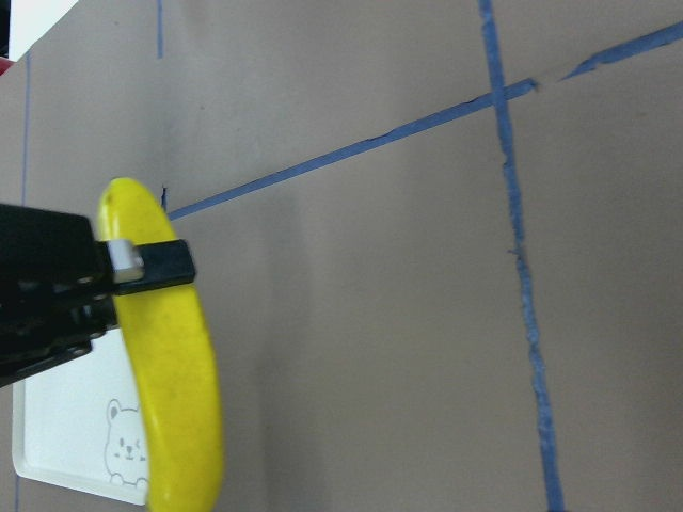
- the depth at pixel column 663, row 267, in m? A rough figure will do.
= 0.28
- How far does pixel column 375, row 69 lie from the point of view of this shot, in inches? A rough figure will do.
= 16
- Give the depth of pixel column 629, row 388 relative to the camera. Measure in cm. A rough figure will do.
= 28
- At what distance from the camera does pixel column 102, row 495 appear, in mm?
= 598
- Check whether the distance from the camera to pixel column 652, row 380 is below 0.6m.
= Yes
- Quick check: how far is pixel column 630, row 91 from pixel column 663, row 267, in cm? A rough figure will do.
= 11
